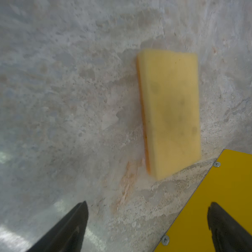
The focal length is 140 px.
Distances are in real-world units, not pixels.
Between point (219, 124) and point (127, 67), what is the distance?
17.2 cm

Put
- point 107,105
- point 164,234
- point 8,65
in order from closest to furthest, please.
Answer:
1. point 8,65
2. point 107,105
3. point 164,234

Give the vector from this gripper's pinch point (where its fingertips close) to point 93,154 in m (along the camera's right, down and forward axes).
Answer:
(-0.041, -0.030, 0.037)

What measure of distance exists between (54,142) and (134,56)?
9.9cm

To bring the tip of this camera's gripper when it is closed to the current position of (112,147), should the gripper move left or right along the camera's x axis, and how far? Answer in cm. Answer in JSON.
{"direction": "left", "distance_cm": 2.6}

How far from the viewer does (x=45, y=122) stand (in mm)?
113

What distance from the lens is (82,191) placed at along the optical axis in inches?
5.01

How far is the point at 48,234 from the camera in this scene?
7.1 centimetres

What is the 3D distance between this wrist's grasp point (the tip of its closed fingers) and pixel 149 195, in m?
0.069

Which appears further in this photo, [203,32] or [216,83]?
[216,83]

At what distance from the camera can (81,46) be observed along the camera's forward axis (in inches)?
4.66

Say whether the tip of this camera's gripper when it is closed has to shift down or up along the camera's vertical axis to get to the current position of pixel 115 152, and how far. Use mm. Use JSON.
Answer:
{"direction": "up", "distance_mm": 29}

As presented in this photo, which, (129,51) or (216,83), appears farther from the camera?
(216,83)

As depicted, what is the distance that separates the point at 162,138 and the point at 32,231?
12.2cm

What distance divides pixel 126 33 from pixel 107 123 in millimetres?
80

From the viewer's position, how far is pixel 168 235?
16.6 centimetres

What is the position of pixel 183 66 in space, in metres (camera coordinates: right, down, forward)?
(0.059, -0.057, 0.137)

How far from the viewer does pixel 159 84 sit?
5.01 inches

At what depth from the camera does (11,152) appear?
0.349 ft

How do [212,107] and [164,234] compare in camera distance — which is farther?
[212,107]

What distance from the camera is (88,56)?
0.398ft

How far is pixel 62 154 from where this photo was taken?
0.119 m

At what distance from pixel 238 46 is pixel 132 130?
9.17 inches

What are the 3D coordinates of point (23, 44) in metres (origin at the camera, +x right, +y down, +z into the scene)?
(-0.065, -0.050, 0.105)

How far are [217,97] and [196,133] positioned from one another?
0.089 metres

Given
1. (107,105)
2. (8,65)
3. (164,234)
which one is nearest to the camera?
(8,65)

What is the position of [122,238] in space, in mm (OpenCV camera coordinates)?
(-3, 110, 147)
